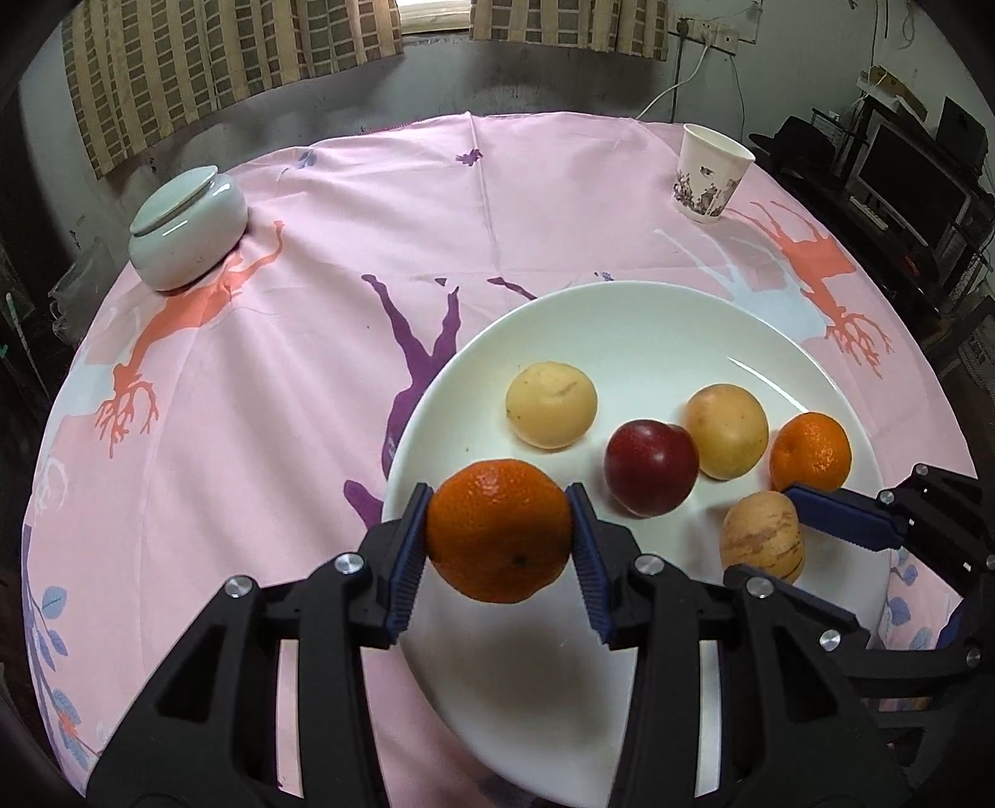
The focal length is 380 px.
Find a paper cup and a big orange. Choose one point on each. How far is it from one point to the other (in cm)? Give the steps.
Paper cup: at (713, 164), depth ≈ 24.5 cm
Big orange: at (499, 517), depth ≈ 9.5 cm
Offset across the image ≈ 29.4 cm
Depth offset = 24.5 - 9.5 = 15.0 cm
Distance = √(offset across the image² + depth offset²) = √(29.4² + 15.0²) = 33.0 cm
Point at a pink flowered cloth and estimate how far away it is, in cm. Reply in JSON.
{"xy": [226, 424], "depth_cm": 18.3}
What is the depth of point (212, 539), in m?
0.147
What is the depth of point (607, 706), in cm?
11.0
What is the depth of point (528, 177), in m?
0.325
